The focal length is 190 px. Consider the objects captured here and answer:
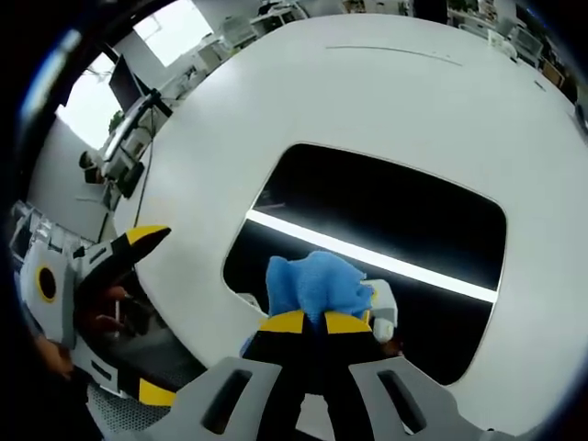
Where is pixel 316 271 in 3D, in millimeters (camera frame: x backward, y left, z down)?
(-116, -7, 29)

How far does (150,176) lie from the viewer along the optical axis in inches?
12.35

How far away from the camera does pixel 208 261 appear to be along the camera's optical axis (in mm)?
182

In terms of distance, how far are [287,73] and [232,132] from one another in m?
0.169

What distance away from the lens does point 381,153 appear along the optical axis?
165 millimetres

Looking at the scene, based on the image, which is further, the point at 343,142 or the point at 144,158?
the point at 144,158

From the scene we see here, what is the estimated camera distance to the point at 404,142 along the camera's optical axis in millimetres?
162

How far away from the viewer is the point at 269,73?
304 millimetres

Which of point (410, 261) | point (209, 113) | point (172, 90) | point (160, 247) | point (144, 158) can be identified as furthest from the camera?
point (172, 90)

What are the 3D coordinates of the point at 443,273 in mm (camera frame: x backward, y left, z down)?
(-111, -100, 36)

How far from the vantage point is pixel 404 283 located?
0.119 m

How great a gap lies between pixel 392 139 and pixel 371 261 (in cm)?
12.4

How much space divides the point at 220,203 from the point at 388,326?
201 mm

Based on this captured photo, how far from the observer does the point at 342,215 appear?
15.1cm

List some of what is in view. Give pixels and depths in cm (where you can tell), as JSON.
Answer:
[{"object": "mirror", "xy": [386, 226]}, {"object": "cloth", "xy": [317, 284], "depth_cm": 11.0}]

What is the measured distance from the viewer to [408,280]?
11.9cm

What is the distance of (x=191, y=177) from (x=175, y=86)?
15.896 ft

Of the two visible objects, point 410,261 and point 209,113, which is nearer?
point 410,261
